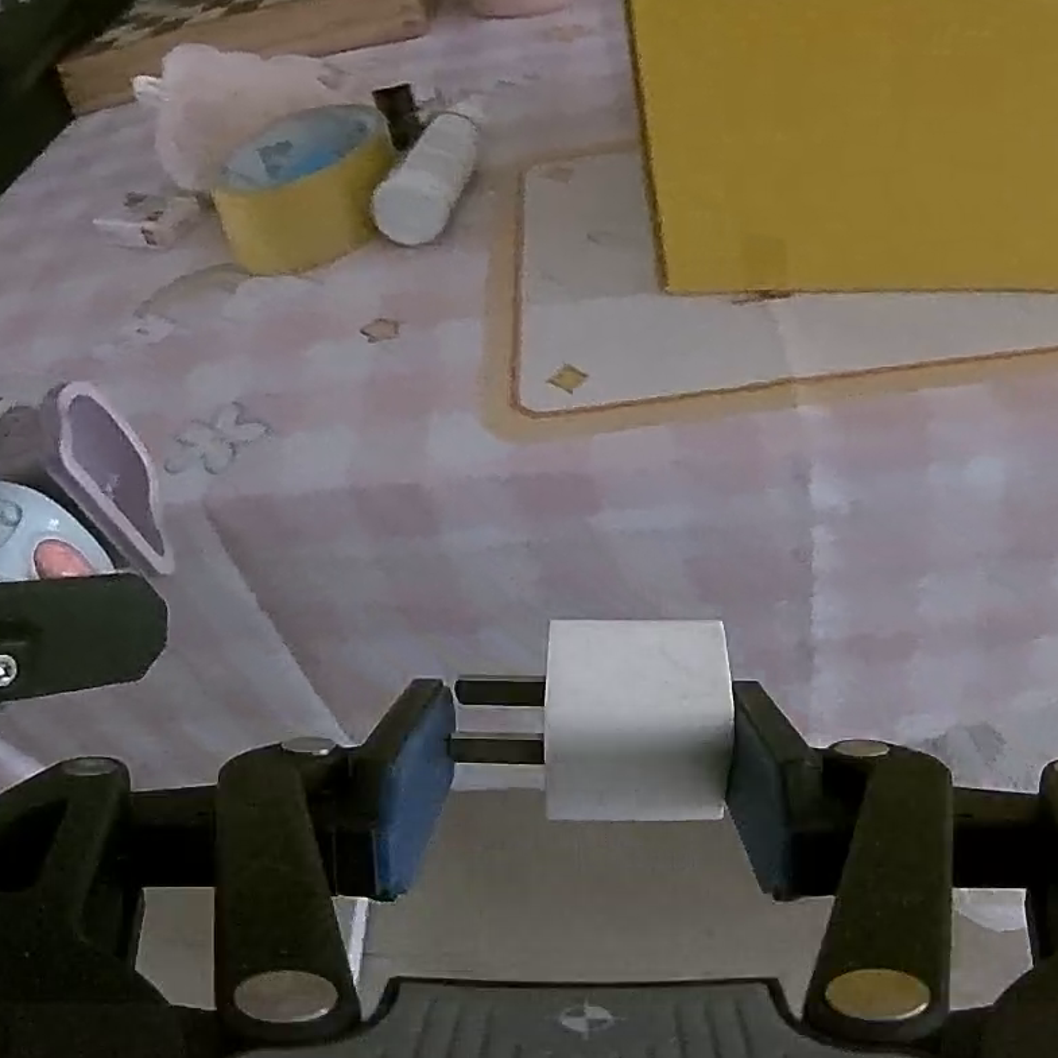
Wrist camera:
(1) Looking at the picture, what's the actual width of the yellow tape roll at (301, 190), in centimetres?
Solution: 8 centimetres
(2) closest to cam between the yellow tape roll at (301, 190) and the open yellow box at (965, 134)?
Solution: Going with the open yellow box.
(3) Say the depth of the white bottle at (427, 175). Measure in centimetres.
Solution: 41 centimetres.
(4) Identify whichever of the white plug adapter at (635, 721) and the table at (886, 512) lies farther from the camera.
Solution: My answer is the table.
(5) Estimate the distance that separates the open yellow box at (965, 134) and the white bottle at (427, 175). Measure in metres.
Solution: Somewhere around 0.22 metres.
